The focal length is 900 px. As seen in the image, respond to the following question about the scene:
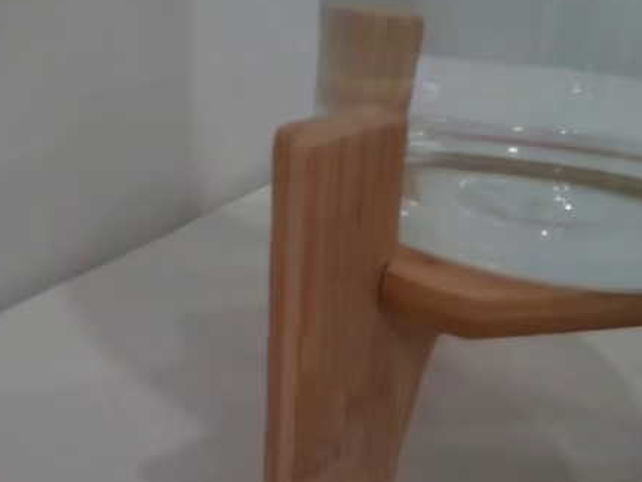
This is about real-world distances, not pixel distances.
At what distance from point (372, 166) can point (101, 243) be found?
242mm

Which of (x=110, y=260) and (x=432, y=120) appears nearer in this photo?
(x=432, y=120)

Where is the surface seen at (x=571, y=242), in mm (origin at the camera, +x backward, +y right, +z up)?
(-242, 65, 0)

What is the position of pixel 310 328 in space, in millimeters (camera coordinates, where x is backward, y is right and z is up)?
(-222, -3, -22)

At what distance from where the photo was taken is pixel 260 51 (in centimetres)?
46.4

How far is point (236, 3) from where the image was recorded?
0.44m

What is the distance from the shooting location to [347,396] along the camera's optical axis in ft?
0.80

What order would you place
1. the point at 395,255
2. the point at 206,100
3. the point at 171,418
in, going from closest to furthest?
the point at 395,255
the point at 171,418
the point at 206,100

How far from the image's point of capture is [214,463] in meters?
0.31

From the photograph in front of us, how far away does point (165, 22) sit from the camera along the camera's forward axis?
406mm

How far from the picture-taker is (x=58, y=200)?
39.3 centimetres

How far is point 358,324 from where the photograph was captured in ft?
0.76

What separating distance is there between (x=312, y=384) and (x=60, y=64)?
0.20m

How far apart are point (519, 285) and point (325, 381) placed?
0.05m

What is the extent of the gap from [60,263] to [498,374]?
0.651 feet

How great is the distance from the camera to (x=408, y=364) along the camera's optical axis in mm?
253

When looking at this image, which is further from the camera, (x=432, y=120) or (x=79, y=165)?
(x=79, y=165)

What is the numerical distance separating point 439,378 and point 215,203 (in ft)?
0.58

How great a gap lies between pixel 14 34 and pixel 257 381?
0.17 metres

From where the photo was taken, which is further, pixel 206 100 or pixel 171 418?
pixel 206 100

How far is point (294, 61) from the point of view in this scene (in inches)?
19.29

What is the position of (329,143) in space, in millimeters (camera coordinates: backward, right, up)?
(-202, 2, 22)

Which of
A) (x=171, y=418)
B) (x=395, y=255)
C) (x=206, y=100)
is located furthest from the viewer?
(x=206, y=100)
